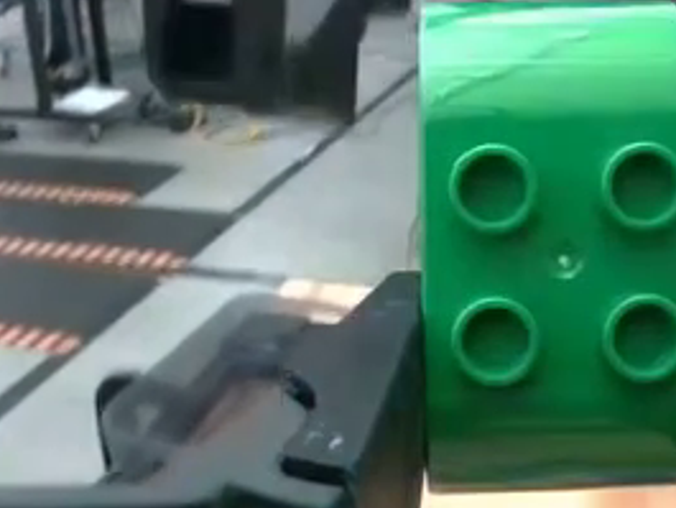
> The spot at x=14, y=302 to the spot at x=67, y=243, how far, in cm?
45.3 cm
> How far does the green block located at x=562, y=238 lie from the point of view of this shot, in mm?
87 mm
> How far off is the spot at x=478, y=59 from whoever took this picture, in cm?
9.0 cm
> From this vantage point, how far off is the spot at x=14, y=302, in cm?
282.7 cm
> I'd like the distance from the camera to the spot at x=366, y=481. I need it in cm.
6.9 cm
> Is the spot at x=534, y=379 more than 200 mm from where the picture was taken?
no
